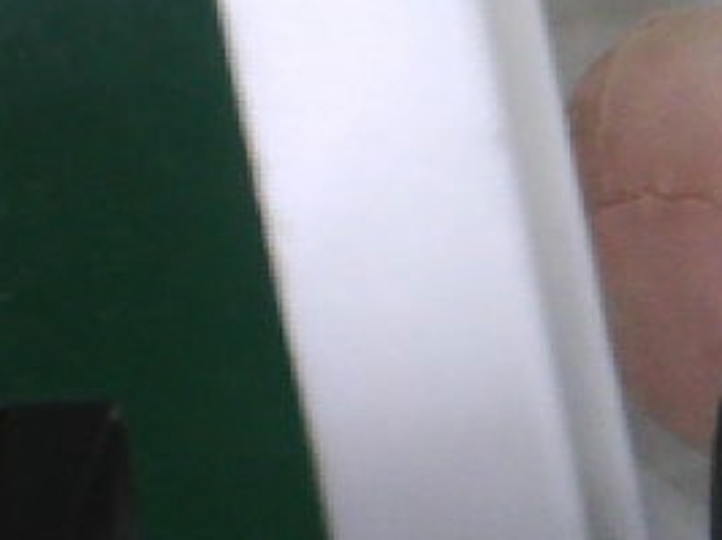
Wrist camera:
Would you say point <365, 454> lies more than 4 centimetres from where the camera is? Yes
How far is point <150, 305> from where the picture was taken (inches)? 11.8 inches
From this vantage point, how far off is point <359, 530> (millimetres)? 80 millimetres
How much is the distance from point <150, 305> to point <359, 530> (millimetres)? 226 millimetres
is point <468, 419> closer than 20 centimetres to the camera Yes
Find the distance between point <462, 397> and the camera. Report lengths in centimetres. 7.8 centimetres
